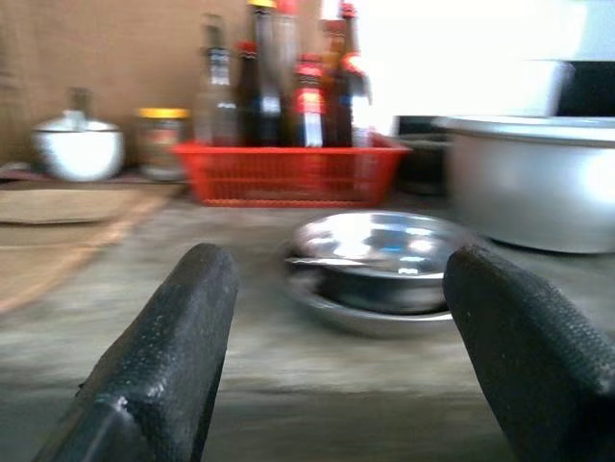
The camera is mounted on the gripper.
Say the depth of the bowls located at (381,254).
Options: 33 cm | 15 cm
33 cm
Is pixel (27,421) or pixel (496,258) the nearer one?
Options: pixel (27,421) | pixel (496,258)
pixel (496,258)
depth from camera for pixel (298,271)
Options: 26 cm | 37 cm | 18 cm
26 cm
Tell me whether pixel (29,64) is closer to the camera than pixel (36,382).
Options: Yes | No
No
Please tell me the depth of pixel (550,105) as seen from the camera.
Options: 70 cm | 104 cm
70 cm
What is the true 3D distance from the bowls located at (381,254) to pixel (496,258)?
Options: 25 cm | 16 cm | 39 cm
25 cm
